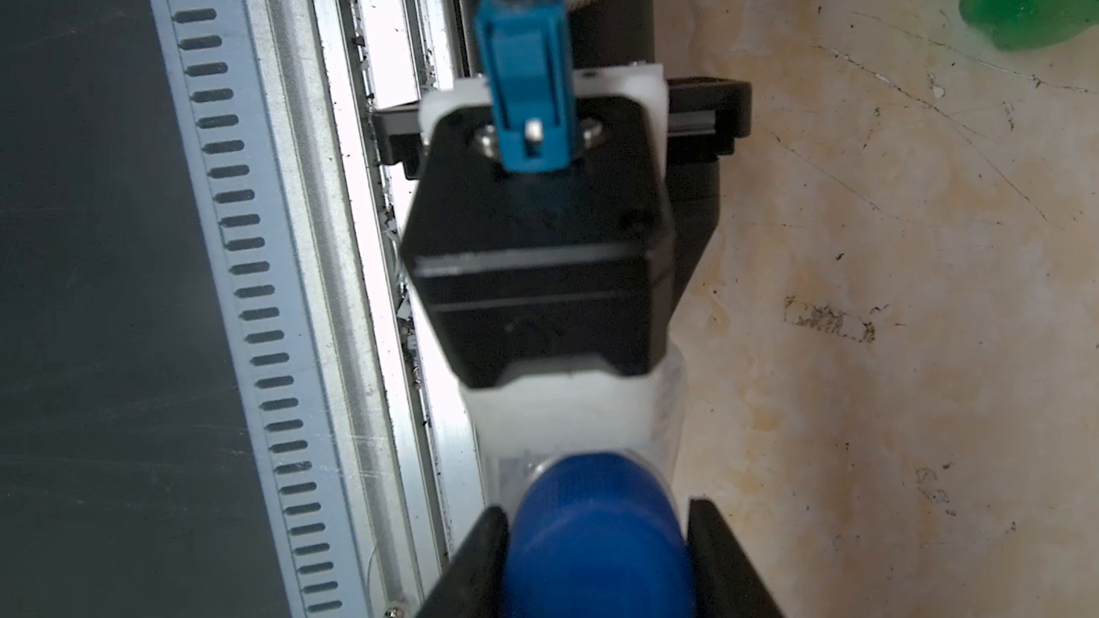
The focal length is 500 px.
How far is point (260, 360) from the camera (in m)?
0.252
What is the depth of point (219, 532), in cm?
26.2
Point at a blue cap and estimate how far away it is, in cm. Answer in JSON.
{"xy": [597, 563], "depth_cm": 7.4}
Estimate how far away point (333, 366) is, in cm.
25.6
